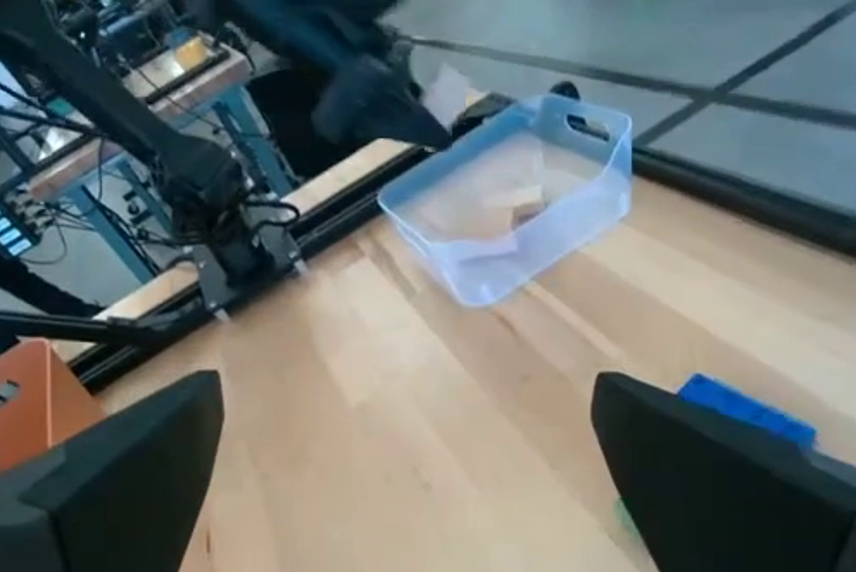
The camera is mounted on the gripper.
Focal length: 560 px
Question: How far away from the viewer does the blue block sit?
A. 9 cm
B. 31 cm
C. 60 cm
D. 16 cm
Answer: B.

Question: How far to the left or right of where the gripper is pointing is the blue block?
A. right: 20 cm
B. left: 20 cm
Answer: A.

